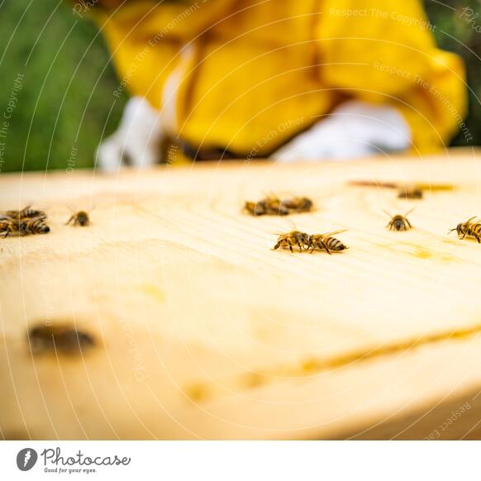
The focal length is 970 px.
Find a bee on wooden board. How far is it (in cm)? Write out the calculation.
Pixel: (59, 340)
Edge pixels: (27, 338), (93, 340)
Apparent size = sqrt((93 - 27)**2 + (340 - 338)**2) = 66 px
Physical size ~ 1.4 cm
Distance = focal length * physical size / apparent size = 970 * 1.4 / 66 = 20.6 cm
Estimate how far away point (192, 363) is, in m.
0.200
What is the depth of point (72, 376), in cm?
19.7
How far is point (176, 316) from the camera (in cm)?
21.6
